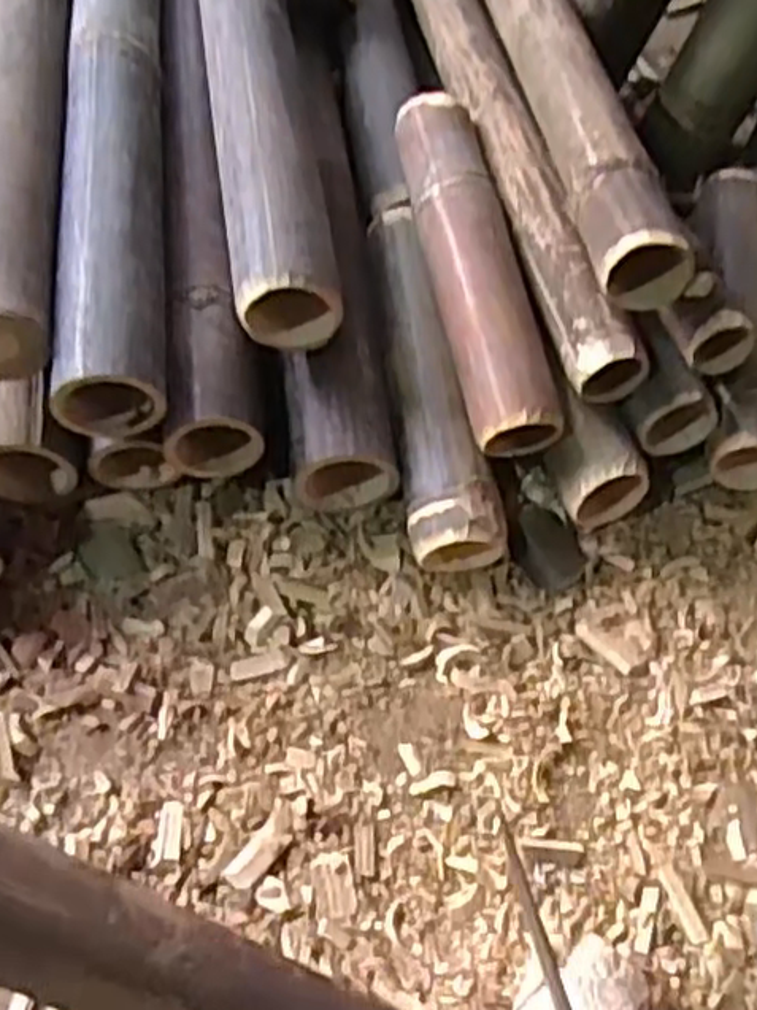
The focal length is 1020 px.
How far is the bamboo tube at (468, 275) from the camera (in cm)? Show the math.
Opposite edges: (422, 93), (526, 456)
True size ≈ 25.1 cm
Size in pixels = √((526 - 422)² + (456 - 93)²) = 378 px
Depth = focal length · true size / size in pixels = 1020 · 25.1 / 378 = 67.7 cm
